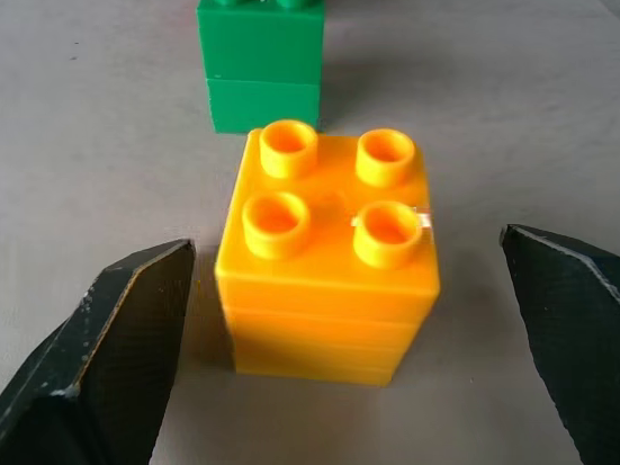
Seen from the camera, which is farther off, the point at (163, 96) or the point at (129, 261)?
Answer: point at (163, 96)
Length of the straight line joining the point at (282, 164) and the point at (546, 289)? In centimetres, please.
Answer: 5.4
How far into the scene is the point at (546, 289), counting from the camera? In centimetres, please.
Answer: 8.2
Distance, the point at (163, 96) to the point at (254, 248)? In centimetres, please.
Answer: 9.8
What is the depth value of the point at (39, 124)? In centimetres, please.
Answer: 13.3
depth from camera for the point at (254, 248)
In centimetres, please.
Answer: 6.7
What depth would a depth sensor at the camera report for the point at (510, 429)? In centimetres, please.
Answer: 8.1
